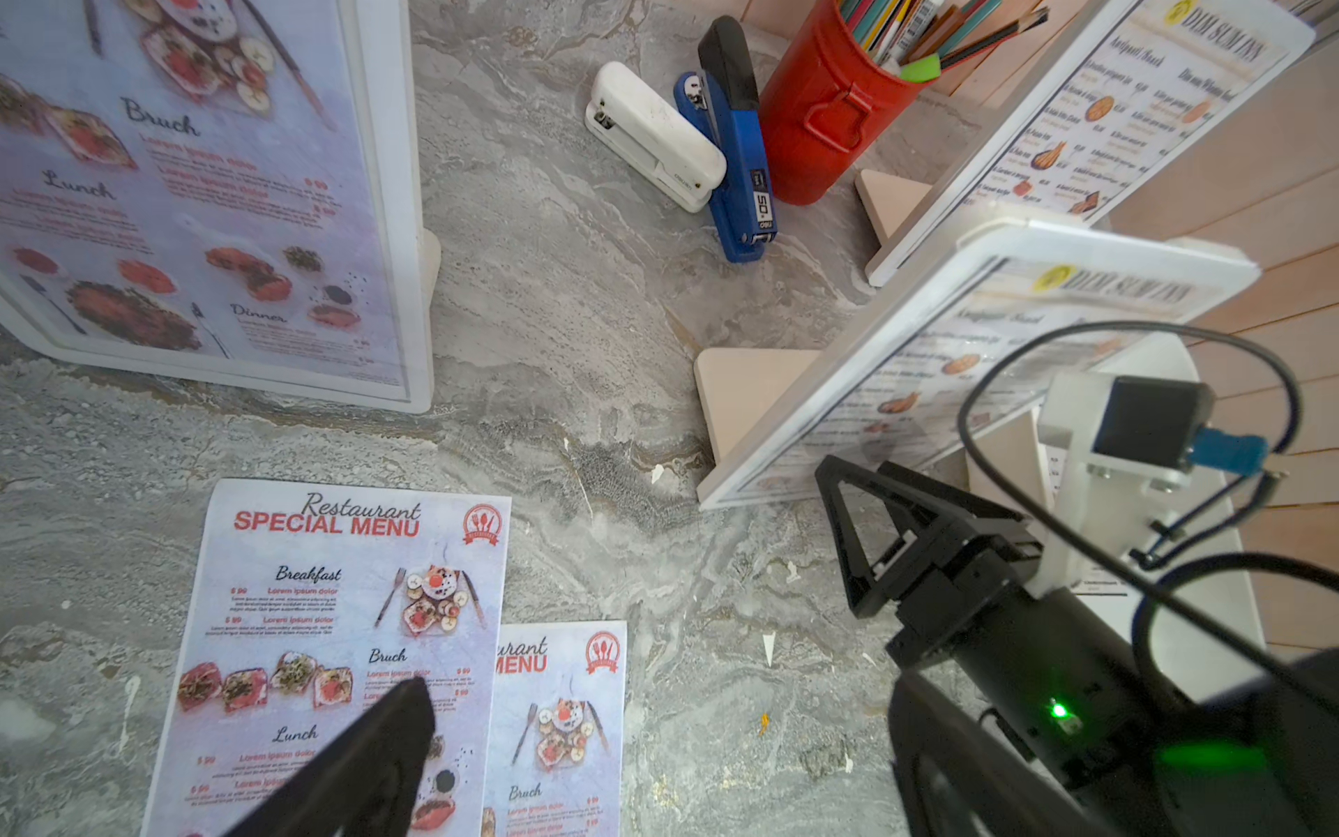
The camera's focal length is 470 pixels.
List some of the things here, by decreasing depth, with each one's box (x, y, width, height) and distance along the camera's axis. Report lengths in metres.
1. blue stapler: [674, 16, 103, 247]; 0.335 m
2. white stapler: [585, 61, 142, 152]; 0.316 m
3. white menu stand: [856, 0, 459, 287]; 0.285 m
4. paper restaurant menu: [958, 0, 351, 219]; 0.283 m
5. paper restaurant menu: [481, 621, 145, 216]; 0.255 m
6. paper restaurant menu: [738, 259, 484, 240]; 0.245 m
7. paper restaurant menu: [142, 480, 368, 357]; 0.231 m
8. paper restaurant menu: [0, 0, 407, 398]; 0.148 m

